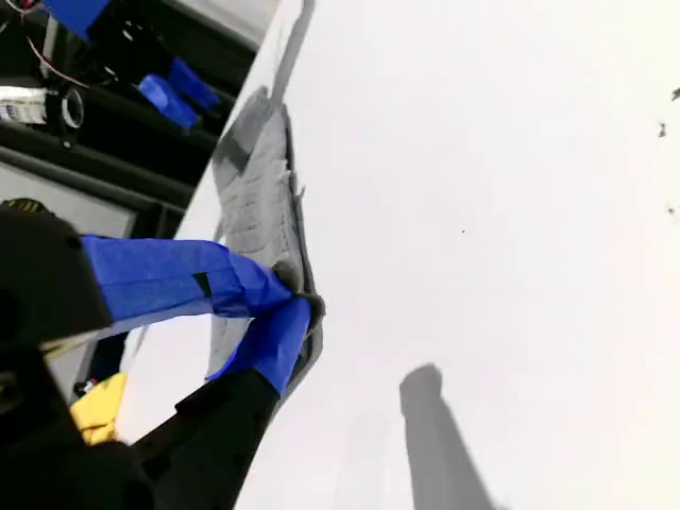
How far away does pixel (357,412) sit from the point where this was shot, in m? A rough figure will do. 0.17 m
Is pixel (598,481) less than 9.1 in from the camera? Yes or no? Yes
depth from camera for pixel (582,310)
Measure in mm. 108 mm
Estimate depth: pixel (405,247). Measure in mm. 179 mm
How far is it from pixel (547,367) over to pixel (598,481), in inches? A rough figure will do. 1 in
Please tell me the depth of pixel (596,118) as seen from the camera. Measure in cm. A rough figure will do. 12 cm
